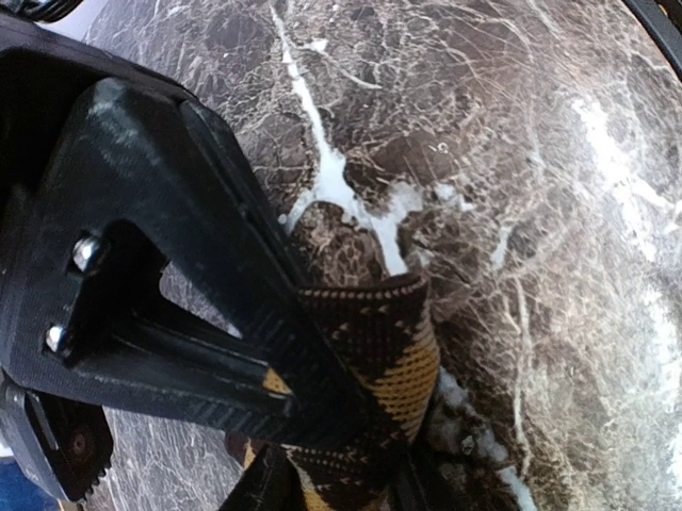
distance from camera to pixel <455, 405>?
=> 9 centimeters
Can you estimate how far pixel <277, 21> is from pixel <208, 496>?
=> 22 centimeters
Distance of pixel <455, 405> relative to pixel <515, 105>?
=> 8 centimeters
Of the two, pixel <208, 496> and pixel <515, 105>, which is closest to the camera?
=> Pixel <515, 105>
